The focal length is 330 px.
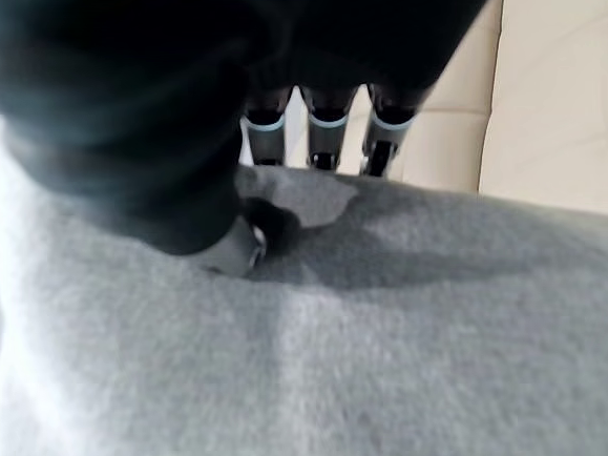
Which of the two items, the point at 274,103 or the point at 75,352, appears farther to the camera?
the point at 274,103

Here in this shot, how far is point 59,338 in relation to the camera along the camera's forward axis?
8.1 cm

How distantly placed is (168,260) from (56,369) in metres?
0.037

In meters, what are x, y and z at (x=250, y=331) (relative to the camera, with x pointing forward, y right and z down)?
(0.084, -0.014, 0.027)

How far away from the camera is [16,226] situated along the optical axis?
92 millimetres

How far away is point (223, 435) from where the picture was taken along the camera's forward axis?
0.234 feet

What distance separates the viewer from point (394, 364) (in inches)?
3.06

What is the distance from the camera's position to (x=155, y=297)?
3.44 inches

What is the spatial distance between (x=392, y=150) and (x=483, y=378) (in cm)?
9.0

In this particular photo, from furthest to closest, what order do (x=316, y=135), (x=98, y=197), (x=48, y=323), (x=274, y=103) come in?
(x=316, y=135) > (x=274, y=103) > (x=48, y=323) > (x=98, y=197)

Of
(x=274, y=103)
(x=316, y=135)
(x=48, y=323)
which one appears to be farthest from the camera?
(x=316, y=135)

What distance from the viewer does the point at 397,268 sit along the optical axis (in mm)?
91

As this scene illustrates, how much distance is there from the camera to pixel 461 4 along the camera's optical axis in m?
0.064

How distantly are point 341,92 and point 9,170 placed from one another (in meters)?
0.103

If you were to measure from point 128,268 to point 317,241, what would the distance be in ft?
0.174

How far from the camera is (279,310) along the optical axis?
8.6cm

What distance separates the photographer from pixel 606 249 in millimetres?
88

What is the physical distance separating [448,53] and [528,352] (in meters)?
0.070

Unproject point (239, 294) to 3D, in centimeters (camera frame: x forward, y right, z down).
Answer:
(8.9, -1.7, 1.8)

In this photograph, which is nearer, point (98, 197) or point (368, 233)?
point (98, 197)

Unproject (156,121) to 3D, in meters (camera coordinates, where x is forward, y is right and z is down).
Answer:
(0.053, -0.023, -0.017)

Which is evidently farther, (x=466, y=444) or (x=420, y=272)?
(x=420, y=272)
